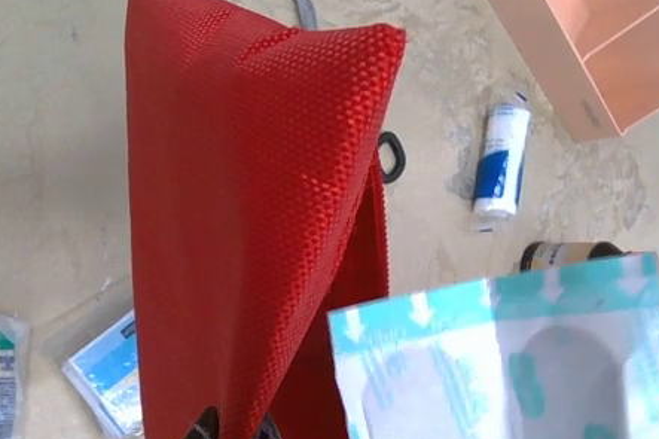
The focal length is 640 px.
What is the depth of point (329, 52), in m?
0.088
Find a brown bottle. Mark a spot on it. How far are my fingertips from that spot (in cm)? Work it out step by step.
Where the fingertips would meet: pixel (239, 419), depth ≈ 14.8 cm
Brown bottle: pixel (545, 253), depth ≈ 52.8 cm
Ahead = object depth - fingertip depth = 52.8 - 14.8 = 38.0 cm
Right of the fingertips ≈ 23.3 cm
Down from the fingertips ≈ -7.3 cm
Total distance = √(ahead² + right² + down²) = √(38.0² + 23.3² + (-7.3)²) = 45.2 cm
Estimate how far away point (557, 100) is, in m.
0.542
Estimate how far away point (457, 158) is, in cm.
48.6
